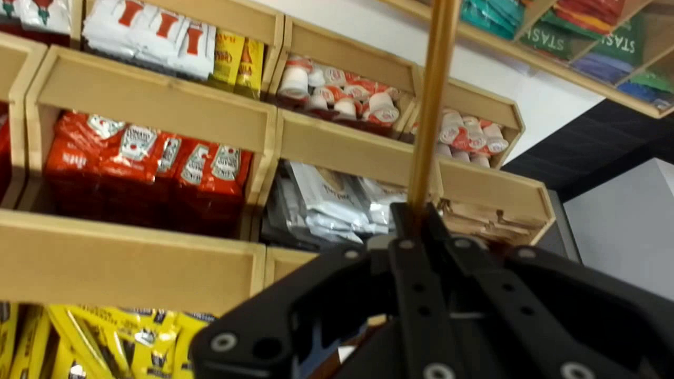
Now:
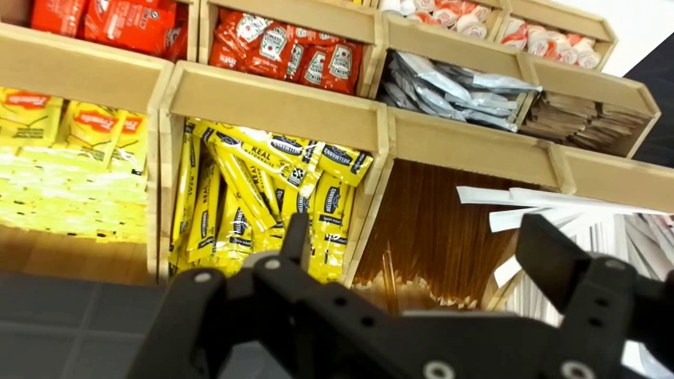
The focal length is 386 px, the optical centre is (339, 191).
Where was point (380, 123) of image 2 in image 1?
[255, 273]
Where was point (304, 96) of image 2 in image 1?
[159, 244]
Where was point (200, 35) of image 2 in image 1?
[29, 138]
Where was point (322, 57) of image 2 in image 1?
[205, 151]
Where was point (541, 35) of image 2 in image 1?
[453, 119]
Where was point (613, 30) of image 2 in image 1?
[521, 117]
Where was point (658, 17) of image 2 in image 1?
[562, 105]
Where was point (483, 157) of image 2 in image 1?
hidden
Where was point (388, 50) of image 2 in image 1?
[280, 160]
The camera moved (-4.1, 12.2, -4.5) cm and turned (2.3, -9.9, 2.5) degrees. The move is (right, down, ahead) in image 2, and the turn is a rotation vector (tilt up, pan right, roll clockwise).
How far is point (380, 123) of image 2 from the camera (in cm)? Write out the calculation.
Same point in image 1: (255, 273)
Lens distortion: small
Without the rotation = (255, 273) rotated by (-2.3, 9.9, -2.5) degrees = (326, 290)
Shift in y = 290 - 123 = 167 px
Pixels from centre = 290 - 191 = 99 px
Depth = (focal length * move down - pixels from centre * move ahead) / shift = (386 * 12.2 - 99 * (-4.5)) / 167 = (4709.2 - (-445.5)) / 167 = 5154.7 / 167 = 30.9 cm
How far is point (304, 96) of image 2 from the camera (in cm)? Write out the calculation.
Same point in image 1: (159, 244)
Lens distortion: small
Without the rotation = (159, 244) rotated by (-2.3, 9.9, -2.5) degrees = (237, 262)
Shift in y = 262 - 96 = 166 px
Pixels from centre = 262 - 191 = 71 px
Depth = (focal length * move down - pixels from centre * move ahead) / shift = (386 * 12.2 - 71 * (-4.5)) / 166 = (4709.2 - (-319.5)) / 166 = 5028.7 / 166 = 30.3 cm
